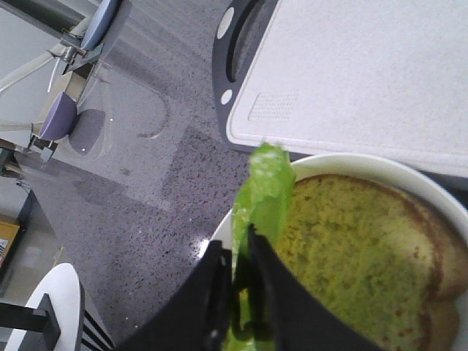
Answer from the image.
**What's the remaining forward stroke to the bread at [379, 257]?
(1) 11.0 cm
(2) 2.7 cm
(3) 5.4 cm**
(2)

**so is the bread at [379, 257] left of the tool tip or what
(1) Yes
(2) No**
(2)

